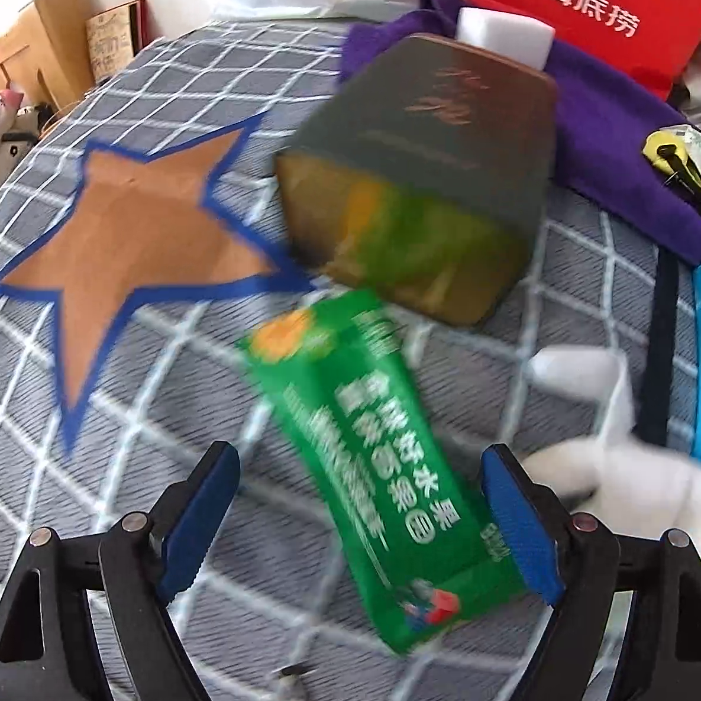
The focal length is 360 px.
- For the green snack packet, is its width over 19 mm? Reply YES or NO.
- YES
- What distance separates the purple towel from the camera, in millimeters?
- 210 mm
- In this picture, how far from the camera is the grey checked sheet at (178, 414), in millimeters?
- 116 mm
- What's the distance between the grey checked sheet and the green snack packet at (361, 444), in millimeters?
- 66 mm
